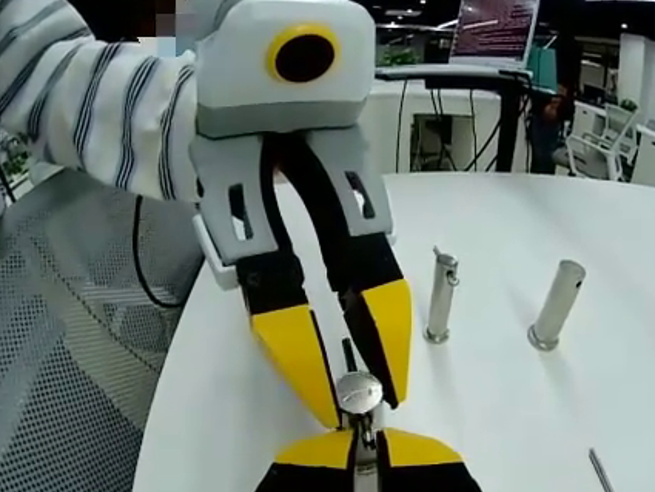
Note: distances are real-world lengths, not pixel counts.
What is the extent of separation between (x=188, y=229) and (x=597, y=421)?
41.1 cm

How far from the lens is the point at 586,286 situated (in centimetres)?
23.5

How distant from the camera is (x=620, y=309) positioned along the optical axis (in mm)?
203

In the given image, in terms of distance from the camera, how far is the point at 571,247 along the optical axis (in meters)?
0.29

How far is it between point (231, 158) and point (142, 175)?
112mm

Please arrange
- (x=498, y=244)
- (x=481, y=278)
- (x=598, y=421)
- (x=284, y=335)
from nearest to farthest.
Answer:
(x=284, y=335)
(x=598, y=421)
(x=481, y=278)
(x=498, y=244)

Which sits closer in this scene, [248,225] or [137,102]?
[248,225]

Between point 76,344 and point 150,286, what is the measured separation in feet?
0.32

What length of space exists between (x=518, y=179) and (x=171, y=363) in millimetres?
533

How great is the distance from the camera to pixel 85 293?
0.22 metres

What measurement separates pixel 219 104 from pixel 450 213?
1.036 ft

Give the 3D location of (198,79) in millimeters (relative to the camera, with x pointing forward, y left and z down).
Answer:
(112, 52, -68)

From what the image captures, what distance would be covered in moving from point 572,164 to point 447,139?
89.7 cm

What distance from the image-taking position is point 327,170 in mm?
142

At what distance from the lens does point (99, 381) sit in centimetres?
18.9

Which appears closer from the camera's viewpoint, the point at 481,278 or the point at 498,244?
the point at 481,278

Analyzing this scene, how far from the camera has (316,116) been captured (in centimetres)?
13.9

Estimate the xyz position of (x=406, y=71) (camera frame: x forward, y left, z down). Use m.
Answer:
(0.426, -0.110, -0.262)

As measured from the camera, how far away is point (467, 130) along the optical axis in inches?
72.50

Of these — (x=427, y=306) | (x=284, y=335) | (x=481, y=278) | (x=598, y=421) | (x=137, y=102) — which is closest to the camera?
(x=284, y=335)

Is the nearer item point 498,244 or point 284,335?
point 284,335

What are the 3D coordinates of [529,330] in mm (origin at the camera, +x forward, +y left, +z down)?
(201, -148, 59)

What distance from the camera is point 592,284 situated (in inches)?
9.31
